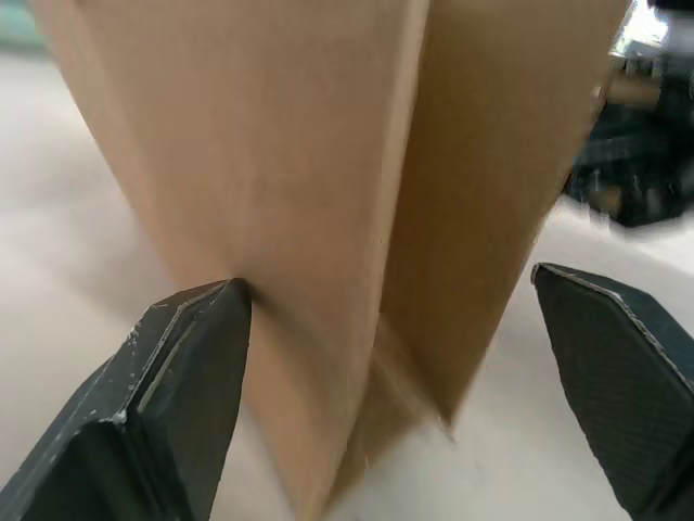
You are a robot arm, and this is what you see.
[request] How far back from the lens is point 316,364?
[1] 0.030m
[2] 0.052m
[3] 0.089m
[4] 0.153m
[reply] 3
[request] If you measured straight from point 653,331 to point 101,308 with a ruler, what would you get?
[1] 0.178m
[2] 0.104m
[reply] 1
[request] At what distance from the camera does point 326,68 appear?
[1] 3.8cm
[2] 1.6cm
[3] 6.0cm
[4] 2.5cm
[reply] 3
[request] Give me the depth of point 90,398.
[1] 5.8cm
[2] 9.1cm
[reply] 1
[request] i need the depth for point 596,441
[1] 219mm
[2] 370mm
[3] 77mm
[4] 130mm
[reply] 3
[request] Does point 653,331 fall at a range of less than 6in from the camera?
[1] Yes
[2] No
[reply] 1
